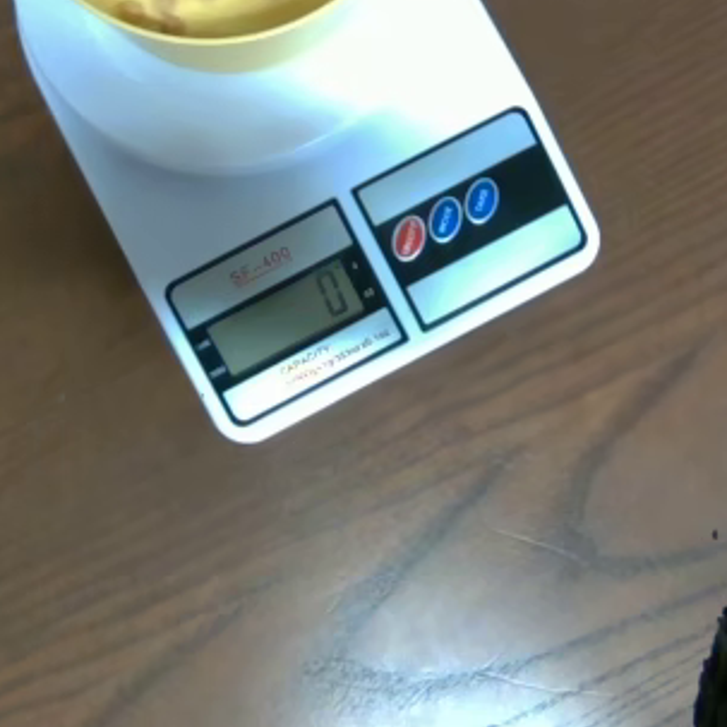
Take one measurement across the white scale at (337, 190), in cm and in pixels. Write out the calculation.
Real size ≈ 15.0 cm
Edges: (106, 218), (489, 19)
Size in pixels = sqrt((489 - 106)^2 + (218 - 19)^2) = 432 px
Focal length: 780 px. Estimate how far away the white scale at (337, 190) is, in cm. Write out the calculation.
Distance from the camera = focal length * real size / size in pixels = 780 * 15.0 / 432 = 27.1 cm
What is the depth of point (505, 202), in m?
0.272
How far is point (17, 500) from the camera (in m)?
0.283
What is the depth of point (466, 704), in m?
0.280
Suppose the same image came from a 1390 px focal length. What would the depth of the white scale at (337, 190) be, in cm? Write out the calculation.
Distance from the camera = focal length * real size / size in pixels = 1390 * 15.0 / 432 = 48.3 cm
